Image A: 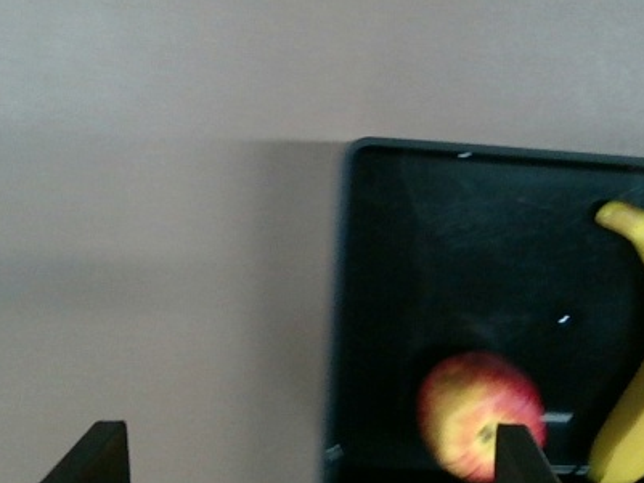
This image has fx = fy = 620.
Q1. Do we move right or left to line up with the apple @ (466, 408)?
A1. Right.

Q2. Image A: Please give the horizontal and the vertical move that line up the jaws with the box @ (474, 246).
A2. 0.089 m right and 0.026 m up.

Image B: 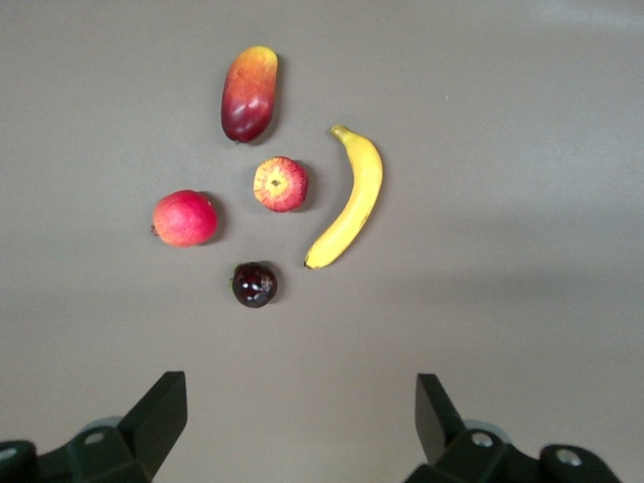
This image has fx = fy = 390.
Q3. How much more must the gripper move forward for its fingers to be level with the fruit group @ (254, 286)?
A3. 0.338 m.

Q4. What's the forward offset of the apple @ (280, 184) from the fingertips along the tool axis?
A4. 0.320 m.

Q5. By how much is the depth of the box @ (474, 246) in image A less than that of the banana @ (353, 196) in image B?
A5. 0.094 m.

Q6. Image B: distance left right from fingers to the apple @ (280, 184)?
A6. 0.044 m left.

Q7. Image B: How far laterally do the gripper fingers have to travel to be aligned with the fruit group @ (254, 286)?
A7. 0.082 m left.

